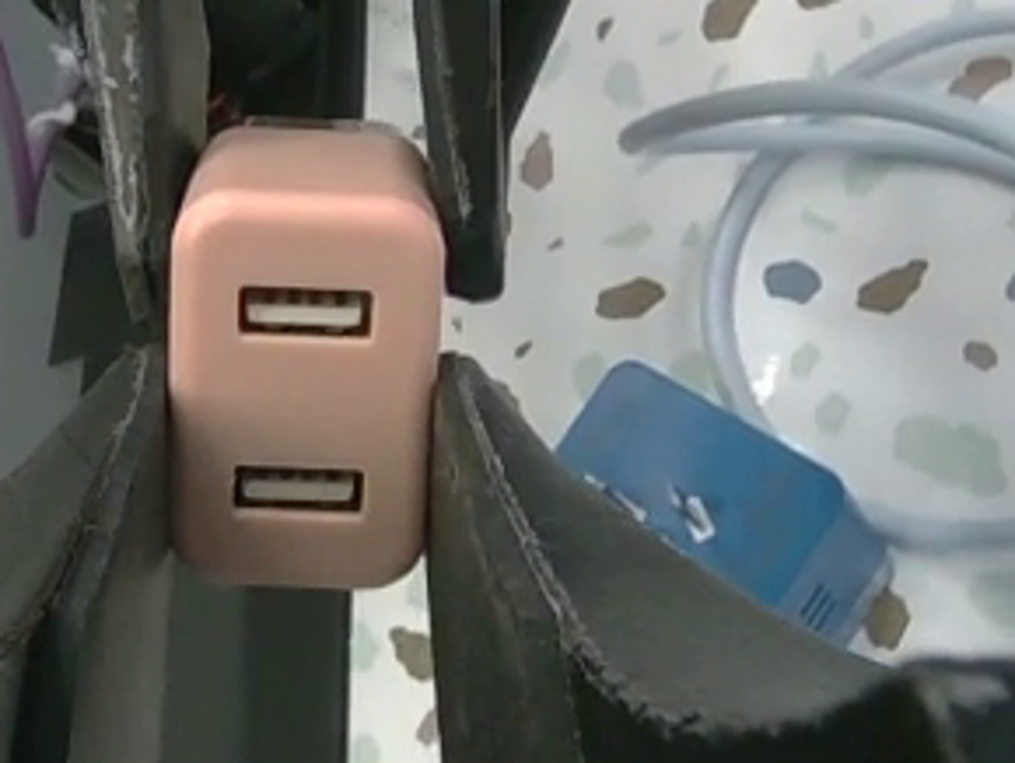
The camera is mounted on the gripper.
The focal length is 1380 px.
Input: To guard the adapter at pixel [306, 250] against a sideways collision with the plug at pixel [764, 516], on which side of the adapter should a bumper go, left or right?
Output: right
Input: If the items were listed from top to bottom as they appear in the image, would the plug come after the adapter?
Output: yes
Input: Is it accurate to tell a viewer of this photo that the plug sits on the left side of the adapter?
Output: no
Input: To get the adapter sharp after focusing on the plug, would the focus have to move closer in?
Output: yes
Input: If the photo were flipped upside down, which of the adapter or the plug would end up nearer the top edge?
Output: the plug
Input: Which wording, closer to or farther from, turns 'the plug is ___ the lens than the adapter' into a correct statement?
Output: farther from
